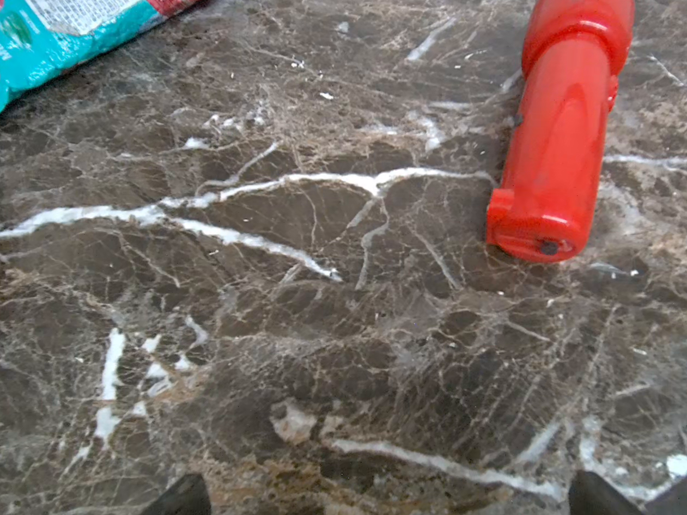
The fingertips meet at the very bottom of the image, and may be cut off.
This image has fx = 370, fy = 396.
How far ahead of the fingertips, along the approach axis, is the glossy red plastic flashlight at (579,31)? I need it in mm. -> ~121 millimetres
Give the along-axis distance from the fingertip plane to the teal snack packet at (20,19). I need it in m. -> ~0.153 metres
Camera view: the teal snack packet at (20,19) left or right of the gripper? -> left
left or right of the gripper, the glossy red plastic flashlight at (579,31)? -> right
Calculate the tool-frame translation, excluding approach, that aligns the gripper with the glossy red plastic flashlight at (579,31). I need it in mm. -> right: 81 millimetres; up: 109 millimetres
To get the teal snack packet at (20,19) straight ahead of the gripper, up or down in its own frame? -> up
